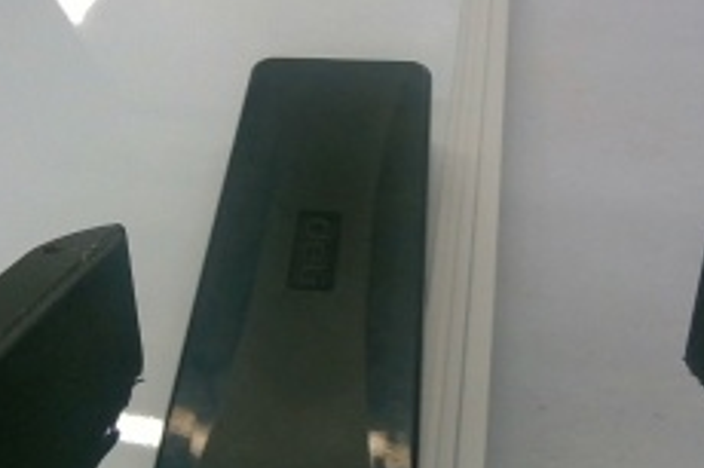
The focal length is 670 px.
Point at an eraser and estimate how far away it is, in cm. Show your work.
Location: (301, 310)
Edges: (196, 299), (419, 309)
Apparent size = √((419 - 196)² + (309 - 299)²) = 223 px
Real size ≈ 5.0 cm
Depth = focal length × real size / apparent size = 670 × 5.0 / 223 = 15.0 cm
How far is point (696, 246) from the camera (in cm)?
19.6
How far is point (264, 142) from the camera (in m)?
0.175
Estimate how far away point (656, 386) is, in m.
0.172
